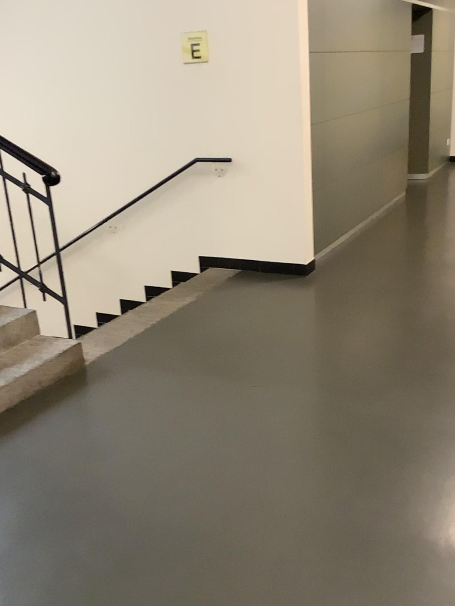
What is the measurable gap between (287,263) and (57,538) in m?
3.11

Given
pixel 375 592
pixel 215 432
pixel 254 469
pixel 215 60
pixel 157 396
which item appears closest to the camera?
pixel 375 592

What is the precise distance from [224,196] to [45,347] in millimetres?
2067

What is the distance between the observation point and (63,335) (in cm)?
373

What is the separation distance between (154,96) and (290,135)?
45.2 inches

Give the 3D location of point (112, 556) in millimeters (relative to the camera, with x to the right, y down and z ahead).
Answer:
(-376, 829, 2114)

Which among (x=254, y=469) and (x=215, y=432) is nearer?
(x=254, y=469)

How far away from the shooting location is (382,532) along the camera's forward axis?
2.13 metres

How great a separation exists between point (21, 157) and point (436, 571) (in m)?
2.75

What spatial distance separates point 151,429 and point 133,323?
140 cm

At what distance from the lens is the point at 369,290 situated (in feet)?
14.6

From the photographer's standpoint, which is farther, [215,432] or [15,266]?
[15,266]

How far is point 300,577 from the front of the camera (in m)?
1.97

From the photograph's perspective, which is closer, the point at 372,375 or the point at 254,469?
the point at 254,469

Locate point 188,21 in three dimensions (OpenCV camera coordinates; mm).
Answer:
(-289, -2064, 4702)

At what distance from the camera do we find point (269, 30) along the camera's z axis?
14.6 ft

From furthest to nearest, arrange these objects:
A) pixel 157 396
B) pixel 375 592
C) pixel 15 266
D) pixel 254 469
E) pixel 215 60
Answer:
pixel 215 60 → pixel 15 266 → pixel 157 396 → pixel 254 469 → pixel 375 592

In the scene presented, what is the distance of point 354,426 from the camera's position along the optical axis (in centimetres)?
280

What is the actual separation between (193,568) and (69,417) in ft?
4.00

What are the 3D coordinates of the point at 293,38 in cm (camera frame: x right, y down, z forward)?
(45, -180, 436)

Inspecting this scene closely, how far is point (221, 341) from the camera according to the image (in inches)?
149

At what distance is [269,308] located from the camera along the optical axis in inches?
168

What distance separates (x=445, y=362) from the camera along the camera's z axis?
10.8ft
